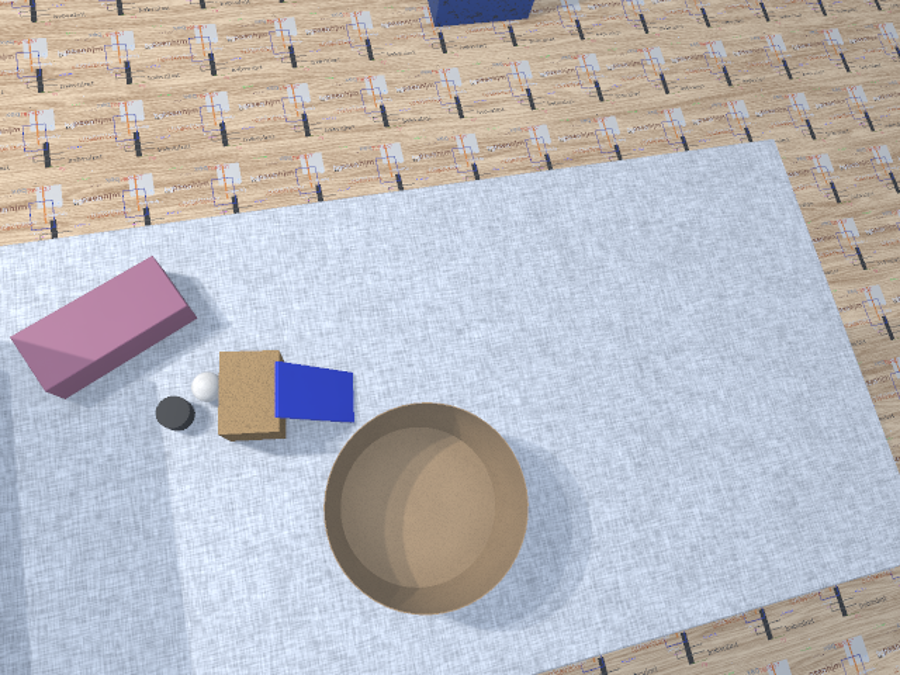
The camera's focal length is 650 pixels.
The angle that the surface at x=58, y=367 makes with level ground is 0°.
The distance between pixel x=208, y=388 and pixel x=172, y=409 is 0.042 m.
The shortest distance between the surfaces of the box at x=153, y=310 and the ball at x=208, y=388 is 0.060 m.
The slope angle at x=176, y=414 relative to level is 0°.
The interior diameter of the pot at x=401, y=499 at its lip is 0.191 m.
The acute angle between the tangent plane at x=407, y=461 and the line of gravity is 90°.
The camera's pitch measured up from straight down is 17°.
